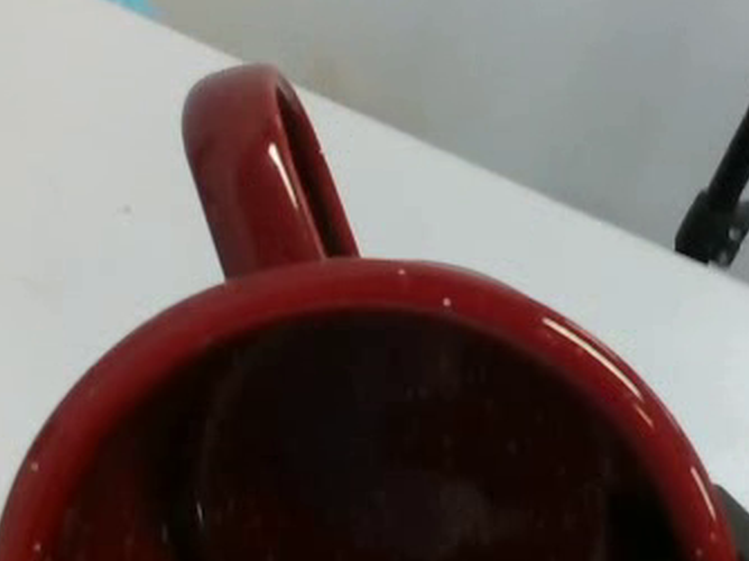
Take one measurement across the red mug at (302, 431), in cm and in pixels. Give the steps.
Physical size ≈ 7.6 cm
Endpoints: (2, 517), (602, 347)
Size in the image = √((602 - 2)² + (517 - 347)²) = 624 px
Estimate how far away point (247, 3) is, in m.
1.04
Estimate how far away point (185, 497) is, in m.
0.22
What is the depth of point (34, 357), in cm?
45.5
